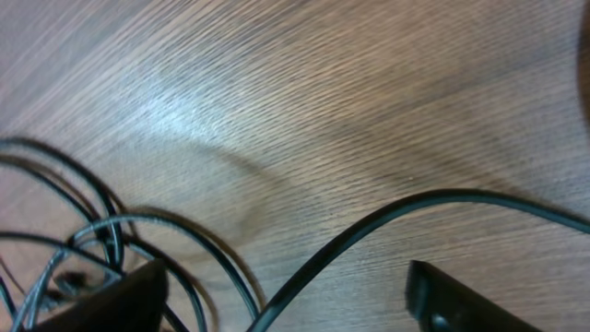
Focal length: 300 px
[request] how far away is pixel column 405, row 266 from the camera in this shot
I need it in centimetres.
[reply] 16.0 centimetres
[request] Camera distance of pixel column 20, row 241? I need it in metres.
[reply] 0.251 metres
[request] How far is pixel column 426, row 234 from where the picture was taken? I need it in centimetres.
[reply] 15.1 centimetres
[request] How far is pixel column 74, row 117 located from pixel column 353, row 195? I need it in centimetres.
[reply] 18.1 centimetres
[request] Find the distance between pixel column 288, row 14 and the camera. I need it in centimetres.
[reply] 13.5 centimetres
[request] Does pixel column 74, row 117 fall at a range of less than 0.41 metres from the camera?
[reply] yes
